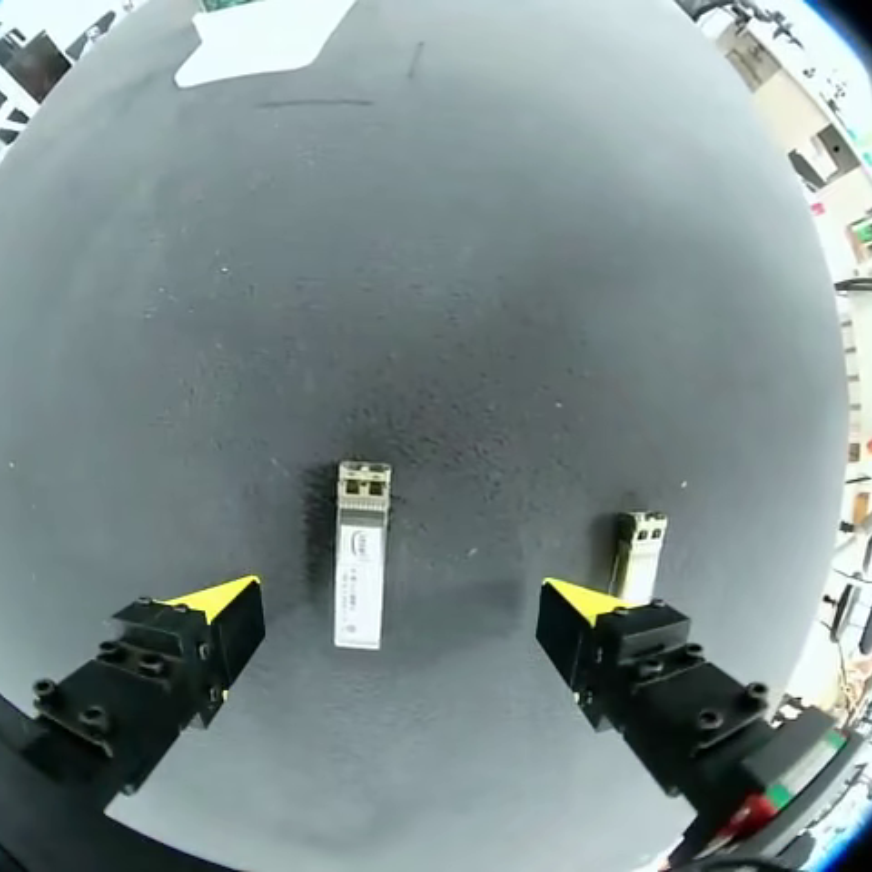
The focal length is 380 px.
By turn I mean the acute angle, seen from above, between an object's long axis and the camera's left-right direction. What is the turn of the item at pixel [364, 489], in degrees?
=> approximately 86°
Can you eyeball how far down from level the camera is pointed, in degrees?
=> approximately 83°
